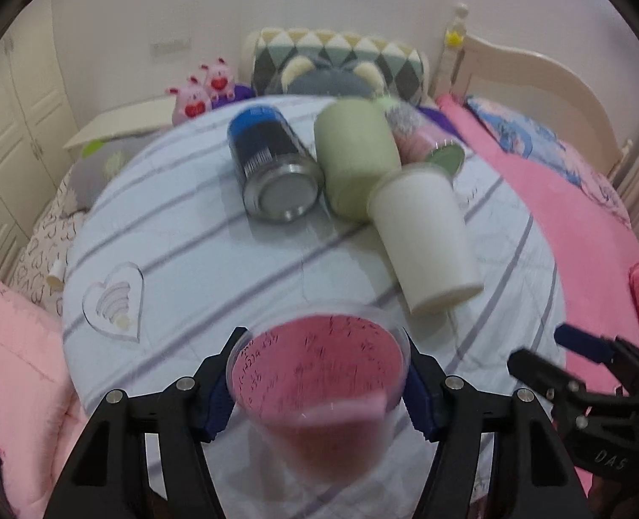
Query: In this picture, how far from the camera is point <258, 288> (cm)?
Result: 17.4 centimetres
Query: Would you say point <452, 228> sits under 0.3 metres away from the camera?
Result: yes
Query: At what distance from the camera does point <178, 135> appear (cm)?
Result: 29.3 centimetres
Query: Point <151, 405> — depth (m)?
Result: 0.063 metres
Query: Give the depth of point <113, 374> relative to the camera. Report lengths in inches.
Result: 4.8 inches
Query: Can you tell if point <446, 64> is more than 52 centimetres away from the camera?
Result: yes
